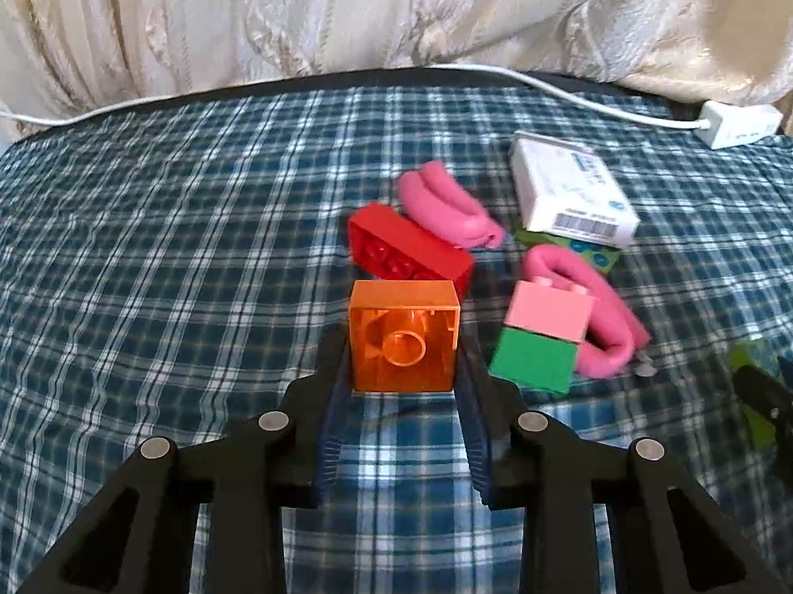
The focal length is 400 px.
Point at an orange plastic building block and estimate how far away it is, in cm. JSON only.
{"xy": [404, 327], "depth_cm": 10.8}
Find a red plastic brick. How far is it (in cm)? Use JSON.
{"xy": [390, 245], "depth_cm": 18.7}
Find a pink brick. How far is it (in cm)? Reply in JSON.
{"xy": [541, 309], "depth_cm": 14.6}
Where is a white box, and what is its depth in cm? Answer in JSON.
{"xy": [569, 196], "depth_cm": 19.8}
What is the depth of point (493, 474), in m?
0.066
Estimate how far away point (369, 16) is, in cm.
34.8
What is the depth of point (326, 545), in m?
0.117
